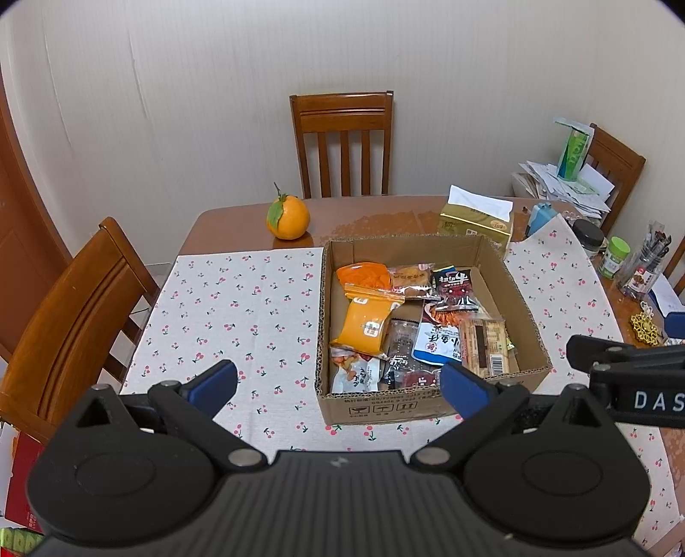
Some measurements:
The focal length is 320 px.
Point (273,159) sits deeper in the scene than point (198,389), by 1.156 m.
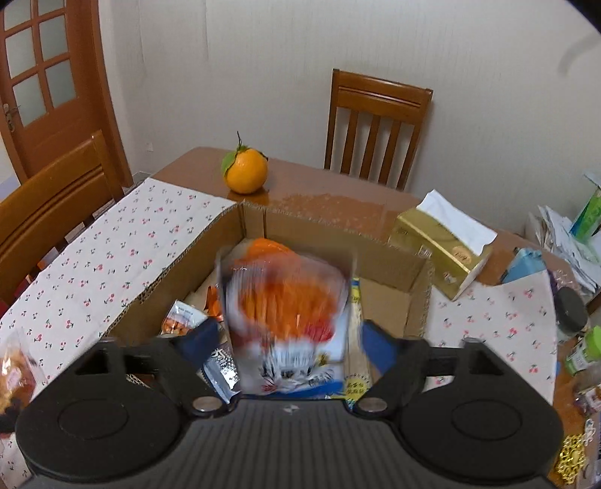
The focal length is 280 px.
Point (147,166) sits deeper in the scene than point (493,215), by 0.805 m.
